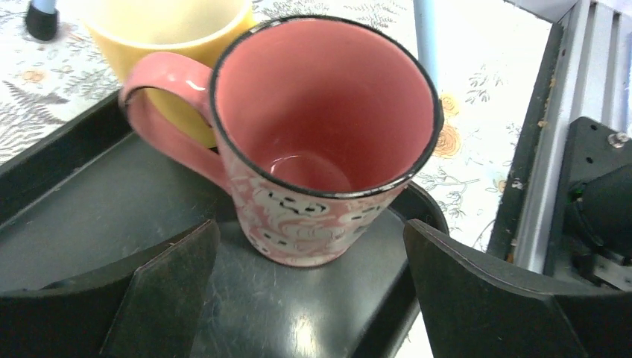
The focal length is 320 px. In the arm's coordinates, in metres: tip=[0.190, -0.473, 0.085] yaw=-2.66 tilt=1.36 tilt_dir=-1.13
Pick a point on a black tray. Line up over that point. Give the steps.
Black tray: pixel (99, 198)
Spot straight below the gripper: (297, 259)
Gap right in the image ≈ -0.131 m
Gap up in the image ≈ 0.035 m
Image right, in the arm's axes = (cos(yaw), sin(yaw)) = (cos(-2.66), sin(-2.66)) = (-0.886, -0.463)
Image up, in the arm's axes = (-sin(yaw), cos(yaw)) = (0.463, -0.886)
Move = gap right × image right + gap up × image up = -0.131 × (-0.886, -0.463) + 0.035 × (0.463, -0.886) = (0.132, 0.030) m
Target = tip + move = (0.190, -0.473) + (0.132, 0.030) = (0.322, -0.443) m
Distance to move = √(0.132² + 0.030²) = 0.135 m
Lined up before the move (within 0.02 m)? 0.135 ≥ 0.02, so no
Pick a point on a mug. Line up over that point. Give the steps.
Mug: pixel (314, 100)
Spot straight below the gripper: (297, 259)
Gap right in the image ≈ -0.001 m
Gap up in the image ≈ 0.066 m
Image right, in the arm's axes = (cos(yaw), sin(yaw)) = (cos(-2.66), sin(-2.66)) = (-0.886, -0.463)
Image up, in the arm's axes = (-sin(yaw), cos(yaw)) = (0.463, -0.886)
Move = gap right × image right + gap up × image up = -0.001 × (-0.886, -0.463) + 0.066 × (0.463, -0.886) = (0.031, -0.058) m
Target = tip + move = (0.190, -0.473) + (0.031, -0.058) = (0.221, -0.531) m
Distance to move = √(0.031² + (-0.058)²) = 0.066 m
Lined up before the move (within 0.02 m)? 0.066 ≥ 0.02, so no
